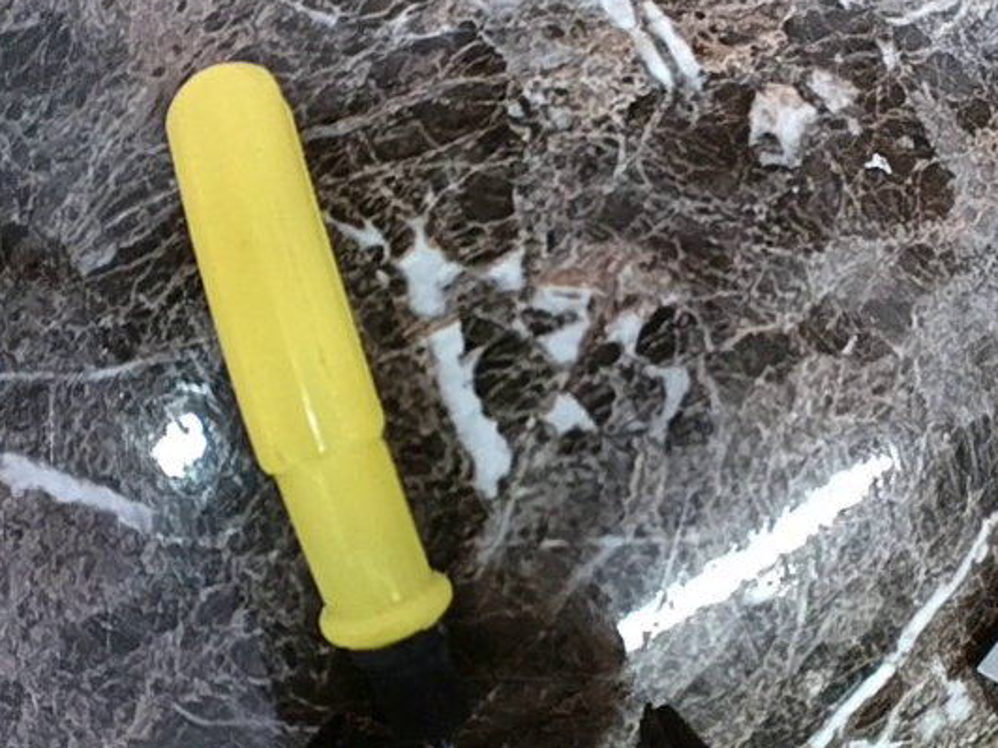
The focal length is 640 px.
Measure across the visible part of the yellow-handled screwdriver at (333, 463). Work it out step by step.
True size ≈ 1.5 cm
Opposite edges: (276, 482), (385, 446)
Size in pixels = √((385 - 276)² + (482 - 446)²) = 115 px
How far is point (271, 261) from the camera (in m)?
0.075
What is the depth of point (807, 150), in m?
0.097
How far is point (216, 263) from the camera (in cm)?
7.4
